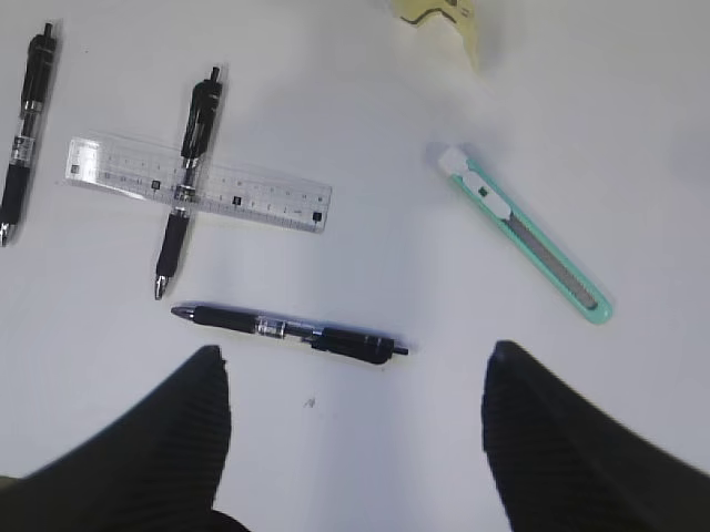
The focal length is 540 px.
Measure how far the black pen at (40, 54) sits above or below the gripper's centerline in the wrist view. In m, please. Digits only. Count up as positive.

0.04

How far are you from the mint-green utility knife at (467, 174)? Measure from the fingertips. In m, please. Digits only.

0.21

distance from camera to the black pen at (40, 54)? In m, please. Digits only.

0.35

Tell me whether the black pen at (40, 54) is left or right of the end effector.

left

